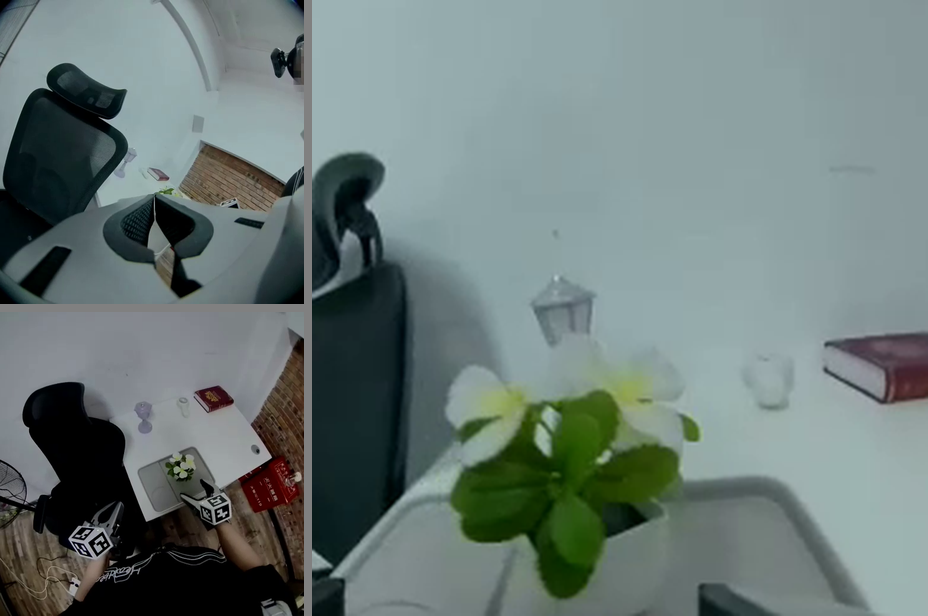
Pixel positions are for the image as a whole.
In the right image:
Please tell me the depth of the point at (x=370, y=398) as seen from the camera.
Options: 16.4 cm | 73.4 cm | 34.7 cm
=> 34.7 cm
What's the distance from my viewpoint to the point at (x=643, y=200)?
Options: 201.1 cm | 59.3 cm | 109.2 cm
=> 59.3 cm
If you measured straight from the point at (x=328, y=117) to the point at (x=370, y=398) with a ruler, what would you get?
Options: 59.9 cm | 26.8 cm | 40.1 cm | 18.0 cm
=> 59.9 cm
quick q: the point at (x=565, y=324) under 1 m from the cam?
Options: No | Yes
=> Yes
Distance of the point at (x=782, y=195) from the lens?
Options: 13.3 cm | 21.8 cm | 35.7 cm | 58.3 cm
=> 58.3 cm
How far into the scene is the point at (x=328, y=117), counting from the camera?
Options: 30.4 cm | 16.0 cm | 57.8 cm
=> 57.8 cm
